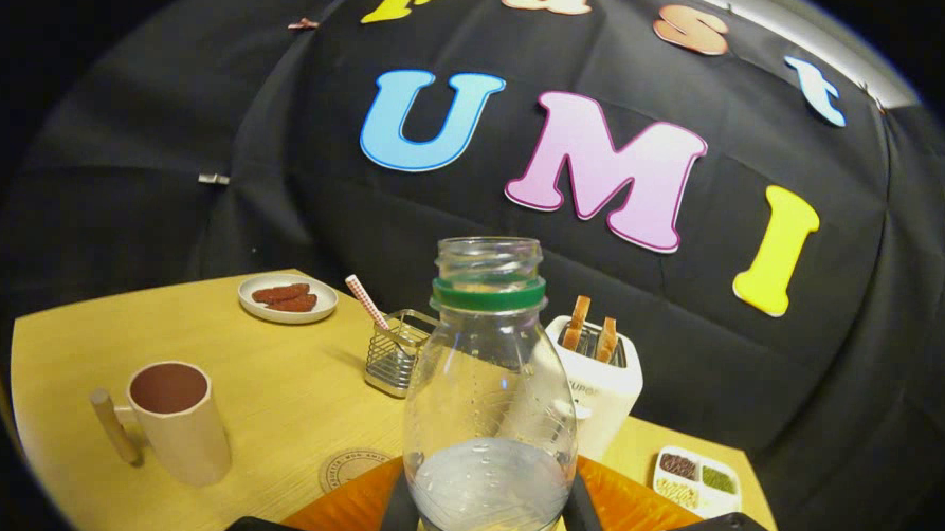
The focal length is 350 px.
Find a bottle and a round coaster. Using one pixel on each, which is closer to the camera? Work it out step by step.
Bottle: at (490, 423), depth ~ 9.5 cm
Round coaster: at (349, 463), depth ~ 28.3 cm
Depths: 9.5 < 28.3
Closer: bottle
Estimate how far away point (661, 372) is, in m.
0.630
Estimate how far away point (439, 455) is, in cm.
9.8
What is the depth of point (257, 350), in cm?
43.4
